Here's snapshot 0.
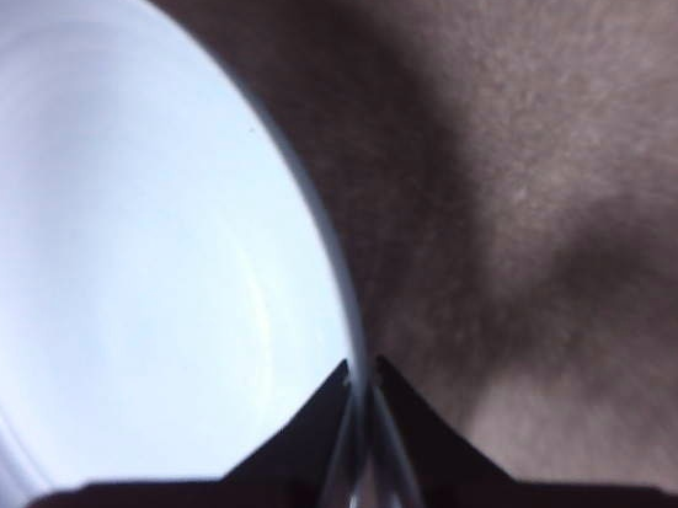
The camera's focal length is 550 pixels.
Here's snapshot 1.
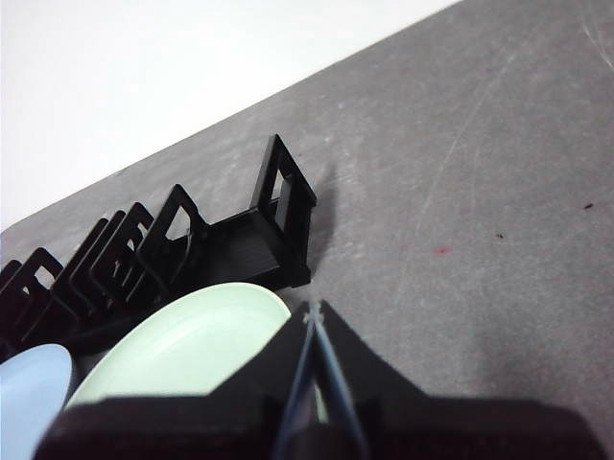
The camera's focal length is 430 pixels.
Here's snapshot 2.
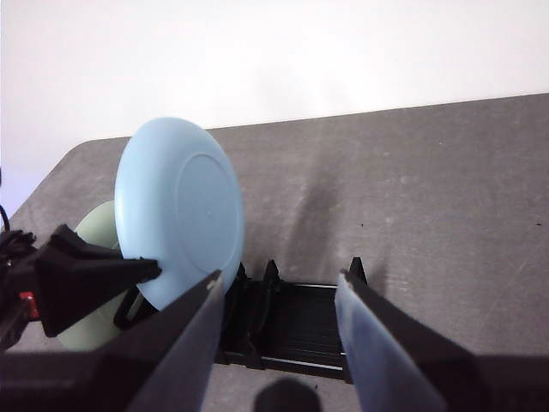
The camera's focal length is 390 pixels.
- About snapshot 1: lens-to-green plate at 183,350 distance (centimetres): 33.9
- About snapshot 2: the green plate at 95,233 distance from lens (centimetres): 44.9
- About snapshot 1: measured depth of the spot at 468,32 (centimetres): 55.9
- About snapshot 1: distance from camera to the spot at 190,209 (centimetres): 44.4
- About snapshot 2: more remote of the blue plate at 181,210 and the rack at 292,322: rack
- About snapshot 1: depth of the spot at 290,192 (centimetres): 39.9
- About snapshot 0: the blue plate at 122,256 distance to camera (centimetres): 19.0
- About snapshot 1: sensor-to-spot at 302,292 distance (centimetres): 33.4
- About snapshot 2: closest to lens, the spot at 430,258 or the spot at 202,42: spot at 430,258
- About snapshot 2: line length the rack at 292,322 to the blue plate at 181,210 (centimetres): 24.0
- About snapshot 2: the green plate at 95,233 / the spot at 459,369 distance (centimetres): 45.8
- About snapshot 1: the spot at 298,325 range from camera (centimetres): 10.9
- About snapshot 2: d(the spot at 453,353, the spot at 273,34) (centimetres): 71.7
